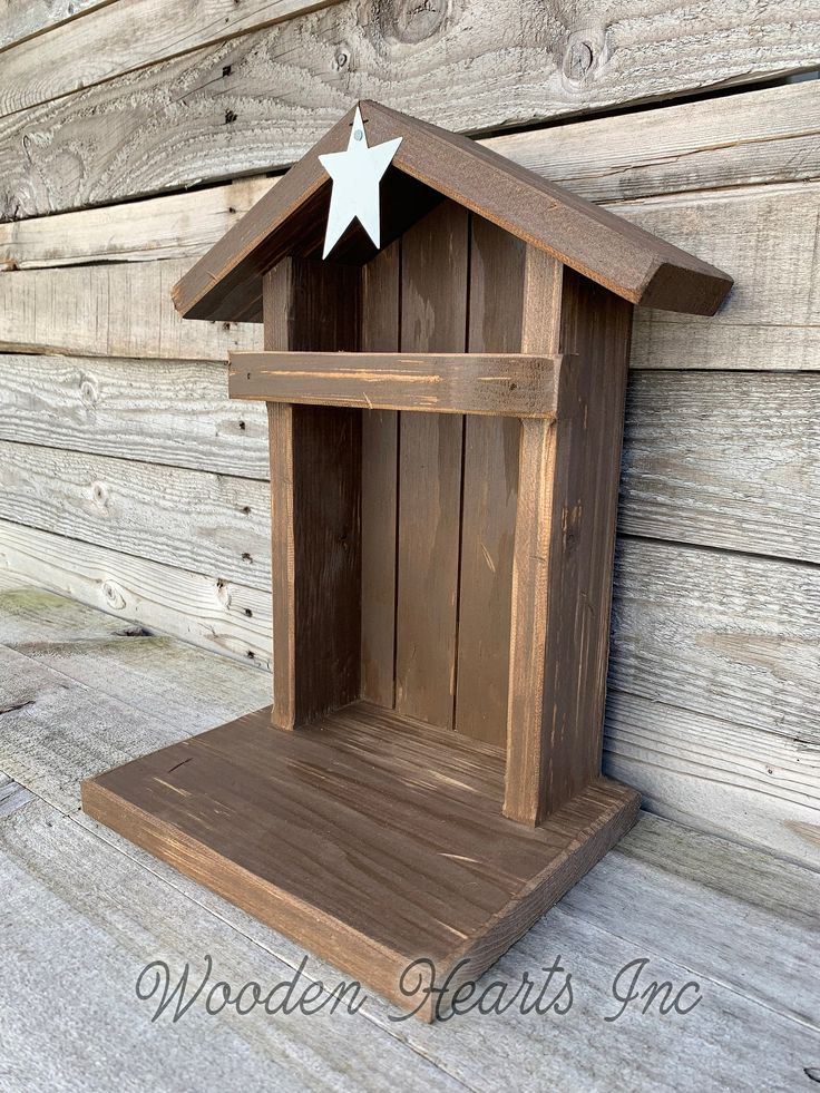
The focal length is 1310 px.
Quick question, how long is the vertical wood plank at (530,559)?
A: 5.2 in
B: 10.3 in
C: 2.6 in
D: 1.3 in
B: 10.3 in
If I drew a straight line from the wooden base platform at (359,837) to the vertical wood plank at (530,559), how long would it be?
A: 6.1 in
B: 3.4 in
A: 6.1 in
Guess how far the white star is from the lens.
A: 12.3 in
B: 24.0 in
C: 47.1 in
B: 24.0 in
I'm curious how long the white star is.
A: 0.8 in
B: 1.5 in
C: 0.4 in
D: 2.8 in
D: 2.8 in
